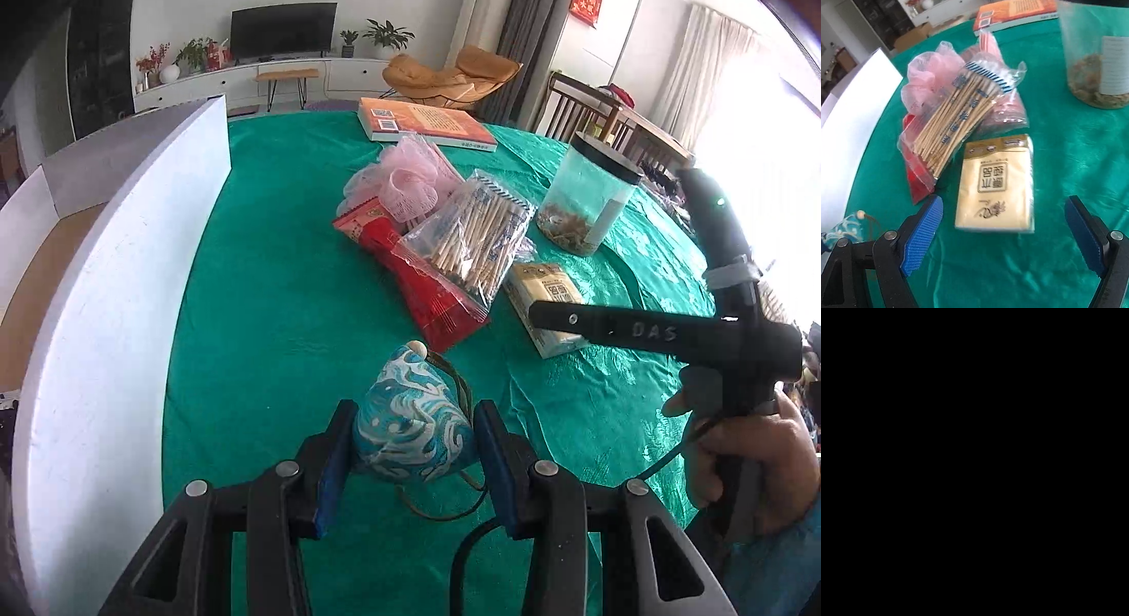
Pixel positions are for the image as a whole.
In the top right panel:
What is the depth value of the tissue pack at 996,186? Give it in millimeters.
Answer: 131mm
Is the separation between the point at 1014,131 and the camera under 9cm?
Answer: Nope
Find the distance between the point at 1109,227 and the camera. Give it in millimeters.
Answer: 99mm
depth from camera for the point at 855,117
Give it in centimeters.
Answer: 29.6cm
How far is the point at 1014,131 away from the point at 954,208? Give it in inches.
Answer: 3.7in
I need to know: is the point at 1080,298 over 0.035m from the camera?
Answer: Yep
